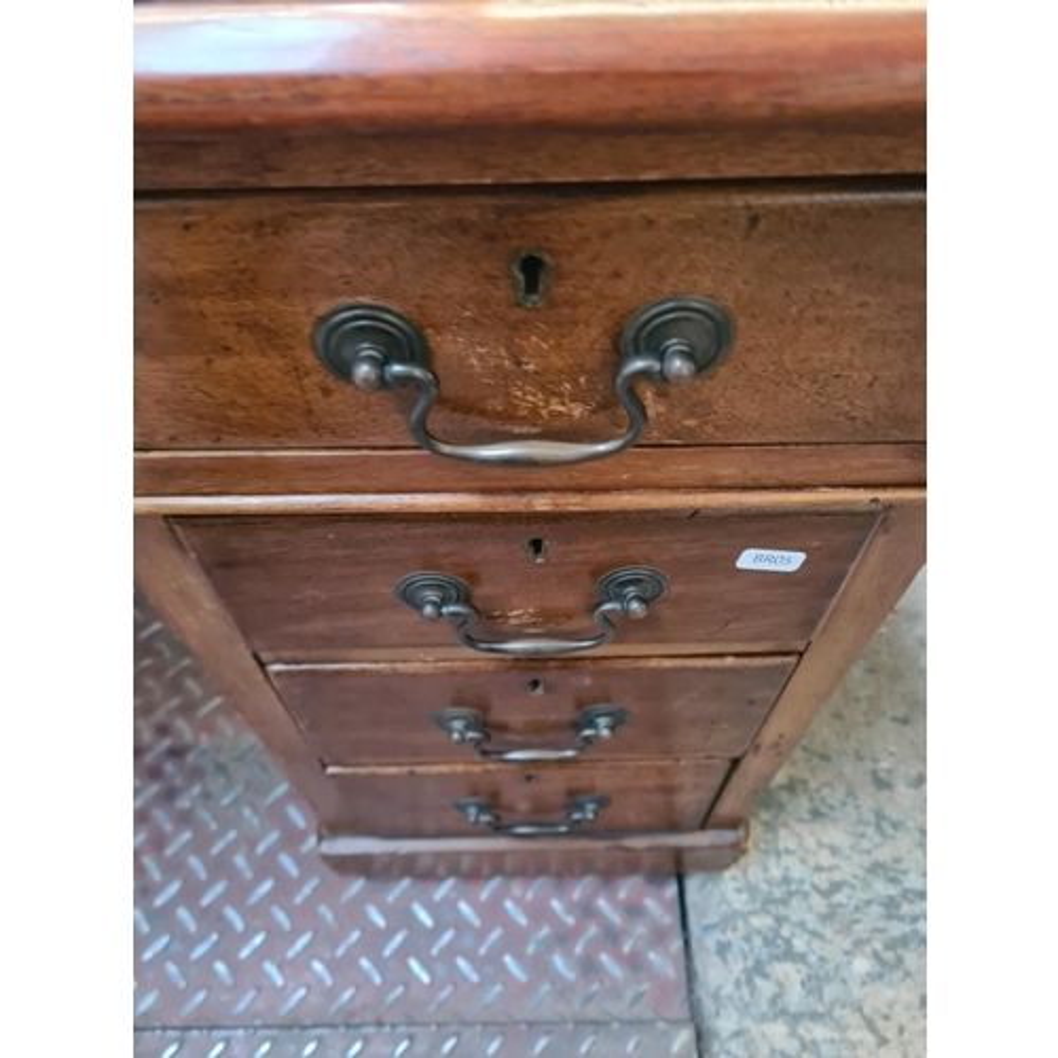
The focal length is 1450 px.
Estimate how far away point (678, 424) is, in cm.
46.6
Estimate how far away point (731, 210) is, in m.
0.398
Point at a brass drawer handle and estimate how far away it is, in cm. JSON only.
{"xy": [407, 356], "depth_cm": 43.2}
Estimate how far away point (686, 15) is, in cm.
36.7
